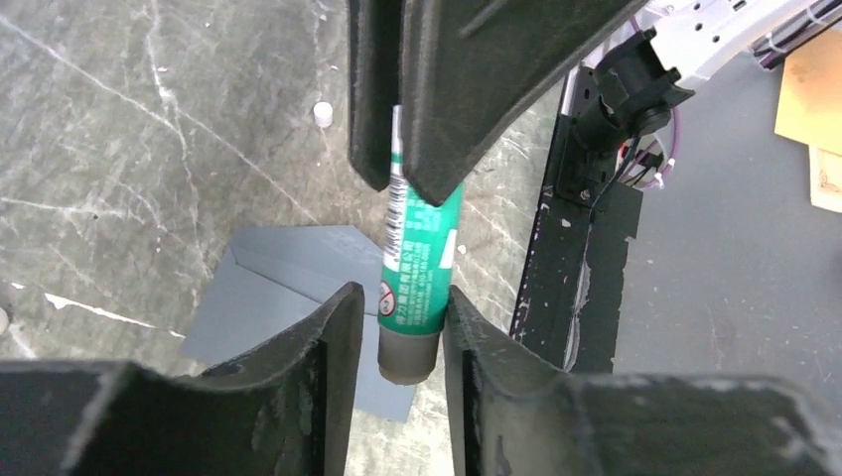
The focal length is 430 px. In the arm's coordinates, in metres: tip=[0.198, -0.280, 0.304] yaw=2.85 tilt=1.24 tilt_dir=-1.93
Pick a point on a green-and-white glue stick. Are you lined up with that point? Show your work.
Green-and-white glue stick: pixel (422, 225)
Where the gripper would land if it went straight down: (402, 290)
Offset right in the image ~ 0.001 m
Offset up in the image ~ 0.009 m
Image right, in the arm's axes = (cos(yaw), sin(yaw)) = (cos(2.85), sin(2.85)) = (-0.958, 0.287)
Image up, in the arm's axes = (-sin(yaw), cos(yaw)) = (-0.287, -0.958)
Move = offset right * image right + offset up * image up = 0.001 * (-0.958, 0.287) + 0.009 * (-0.287, -0.958) = (-0.004, -0.008) m
Goal = tip + move = (0.198, -0.280) + (-0.004, -0.008) = (0.194, -0.288) m
Length of the move = sqrt((-0.004)**2 + (-0.008)**2) = 0.009 m
Lined up (within 0.02 m)? 0.009 < 0.02, so yes
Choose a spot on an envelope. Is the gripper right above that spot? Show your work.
Envelope: pixel (288, 265)
Where the gripper would land if it went straight down: (402, 290)
Offset right in the image ~ -0.079 m
Offset up in the image ~ 0.087 m
Image right, in the arm's axes = (cos(yaw), sin(yaw)) = (cos(2.85), sin(2.85)) = (-0.958, 0.287)
Image up, in the arm's axes = (-sin(yaw), cos(yaw)) = (-0.287, -0.958)
Move = offset right * image right + offset up * image up = -0.079 * (-0.958, 0.287) + 0.087 * (-0.287, -0.958) = (0.051, -0.106) m
Goal = tip + move = (0.198, -0.280) + (0.051, -0.106) = (0.249, -0.386) m
Length of the move = sqrt(0.051**2 + (-0.106)**2) = 0.118 m
Lined up (within 0.02 m)? 0.118 >= 0.02, so no
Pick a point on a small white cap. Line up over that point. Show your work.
Small white cap: pixel (323, 109)
Where the gripper would land if it went straight down: (402, 290)
Offset right in the image ~ -0.059 m
Offset up in the image ~ 0.258 m
Image right, in the arm's axes = (cos(yaw), sin(yaw)) = (cos(2.85), sin(2.85)) = (-0.958, 0.287)
Image up, in the arm's axes = (-sin(yaw), cos(yaw)) = (-0.287, -0.958)
Move = offset right * image right + offset up * image up = -0.059 * (-0.958, 0.287) + 0.258 * (-0.287, -0.958) = (-0.018, -0.264) m
Goal = tip + move = (0.198, -0.280) + (-0.018, -0.264) = (0.180, -0.544) m
Length of the move = sqrt((-0.018)**2 + (-0.264)**2) = 0.265 m
Already lined up (within 0.02 m)? 0.265 >= 0.02, so no
